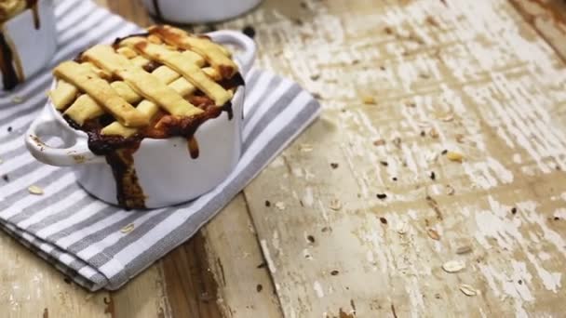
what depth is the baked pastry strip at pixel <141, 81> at It's about 25.2in away.
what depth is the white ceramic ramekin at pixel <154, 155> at It's about 24.7in away.
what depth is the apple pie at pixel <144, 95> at It's about 24.9in away.
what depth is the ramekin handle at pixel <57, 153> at It's about 24.0in away.
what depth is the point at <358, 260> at It's about 24.9in away.
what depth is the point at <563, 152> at It's about 27.3in away.
